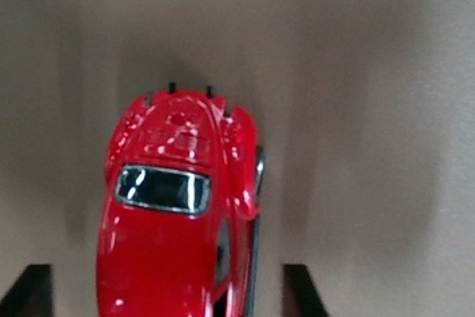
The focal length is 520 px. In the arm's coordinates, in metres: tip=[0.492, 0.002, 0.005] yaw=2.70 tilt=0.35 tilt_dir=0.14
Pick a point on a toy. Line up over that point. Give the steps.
Toy: pixel (170, 270)
Spot straight below the gripper: (166, 284)
Gap right in the picture ~ 0.012 m
Gap up in the picture ~ 0.027 m
Picture right, in the arm's axes = (cos(yaw), sin(yaw)) = (cos(2.70), sin(2.70)) = (-0.904, 0.427)
Picture up, in the arm's axes = (-sin(yaw), cos(yaw)) = (-0.427, -0.904)
Move = gap right * picture right + gap up * picture up = 0.012 * (-0.904, 0.427) + 0.027 * (-0.427, -0.904) = (-0.022, -0.019) m
New position = tip + move = (0.492, 0.002) + (-0.022, -0.019) = (0.470, -0.017) m
Distance to move = sqrt((-0.022)**2 + (-0.019)**2) = 0.029 m
Lined up already (within 0.02 m)? 0.029 >= 0.02, so no
